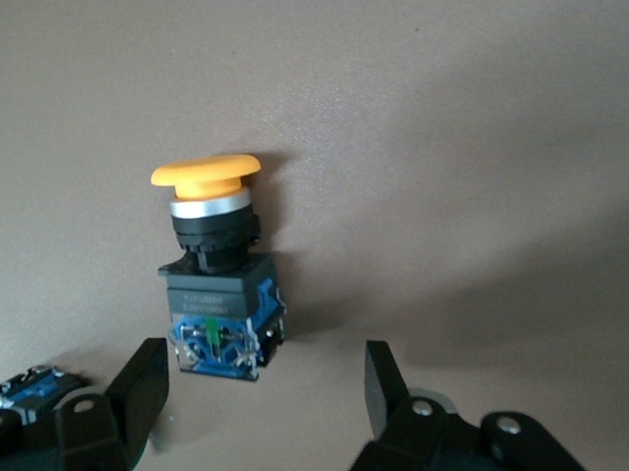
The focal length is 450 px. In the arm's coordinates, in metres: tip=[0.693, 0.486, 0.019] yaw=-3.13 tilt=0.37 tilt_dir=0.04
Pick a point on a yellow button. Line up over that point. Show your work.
Yellow button: pixel (205, 178)
Spot straight below the gripper: (269, 359)
Offset right in the picture ≈ -0.018 m
Offset up in the picture ≈ 0.068 m
Picture right, in the arm's axes = (cos(yaw), sin(yaw)) = (cos(-3.13), sin(-3.13)) = (-1.000, -0.012)
Picture up, in the arm's axes = (-sin(yaw), cos(yaw)) = (0.012, -1.000)
Move = offset right · picture right + offset up · picture up = -0.018 · (-1.000, -0.012) + 0.068 · (0.012, -1.000) = (0.019, -0.068) m
Target = tip + move = (0.693, 0.486) + (0.019, -0.068) = (0.712, 0.418) m
Distance to move = √(0.019² + (-0.068)²) = 0.071 m
Lined up already (within 0.02 m)? 0.071 ≥ 0.02, so no
